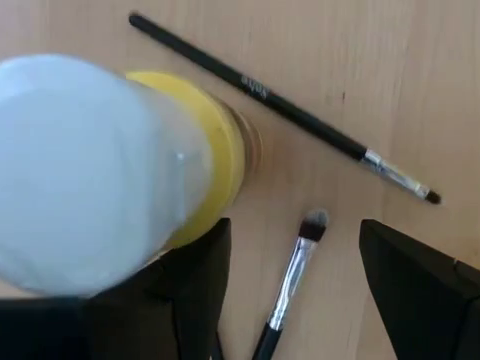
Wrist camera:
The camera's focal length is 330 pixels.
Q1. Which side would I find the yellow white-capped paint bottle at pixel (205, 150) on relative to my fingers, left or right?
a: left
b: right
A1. a

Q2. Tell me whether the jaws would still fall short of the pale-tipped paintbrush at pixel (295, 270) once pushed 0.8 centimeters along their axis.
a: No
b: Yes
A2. b

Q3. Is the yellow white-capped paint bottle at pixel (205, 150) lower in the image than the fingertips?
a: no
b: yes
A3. a

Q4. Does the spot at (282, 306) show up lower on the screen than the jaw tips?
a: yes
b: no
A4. a

